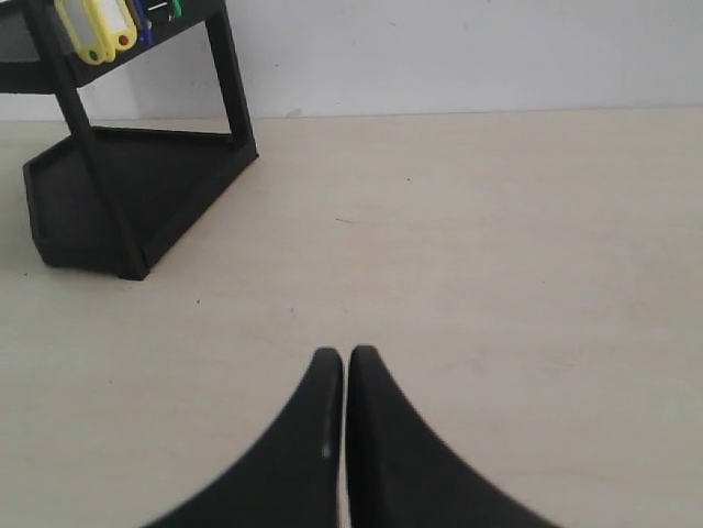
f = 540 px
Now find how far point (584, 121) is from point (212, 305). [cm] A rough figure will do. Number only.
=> 45
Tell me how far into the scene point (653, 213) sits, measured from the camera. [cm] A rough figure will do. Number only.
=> 45
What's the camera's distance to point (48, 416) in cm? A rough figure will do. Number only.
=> 35
